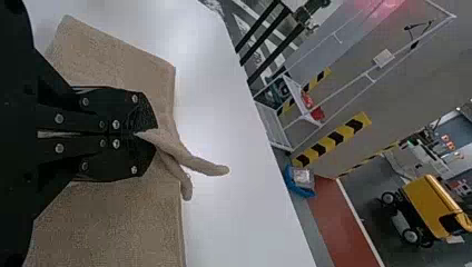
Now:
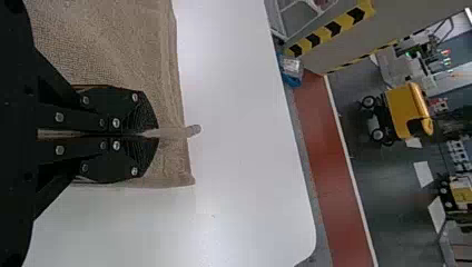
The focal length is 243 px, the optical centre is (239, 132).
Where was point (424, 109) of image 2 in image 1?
[453, 204]
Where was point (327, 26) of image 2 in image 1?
[330, 136]
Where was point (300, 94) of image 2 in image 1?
[314, 202]
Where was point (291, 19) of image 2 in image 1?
[294, 134]
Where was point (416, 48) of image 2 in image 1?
[416, 136]
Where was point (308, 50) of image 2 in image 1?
[316, 159]
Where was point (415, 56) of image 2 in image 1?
[417, 143]
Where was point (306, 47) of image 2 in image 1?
[313, 156]
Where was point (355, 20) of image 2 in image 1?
[355, 130]
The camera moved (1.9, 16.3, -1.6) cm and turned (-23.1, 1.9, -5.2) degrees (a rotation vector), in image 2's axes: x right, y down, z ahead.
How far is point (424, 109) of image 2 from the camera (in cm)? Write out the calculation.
Match in image 1: (453, 204)
Lens distortion: small
Without the rotation = (453, 204) rotated by (23.1, -1.9, 5.2) degrees = (427, 121)
Parallax in y = 121 - 109 = 12 px
Pixels from centre = 121 - 132 = -11 px
Depth = (focal length · move down - pixels from centre · move ahead) / parallax = (243 · 16.3 - (-11) · (-1.6)) / 12 = (3960.9 - 17.6) / 12 = 3943.3 / 12 = 328.6 cm
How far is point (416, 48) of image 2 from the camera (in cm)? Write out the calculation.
Match in image 1: (416, 136)
Lens distortion: small
Without the rotation = (416, 136) rotated by (23.1, -1.9, 5.2) degrees = (418, 52)
Parallax in y = 52 - 48 = 4 px, too small to triangulate
Estimated depth ≈ 763.9 cm
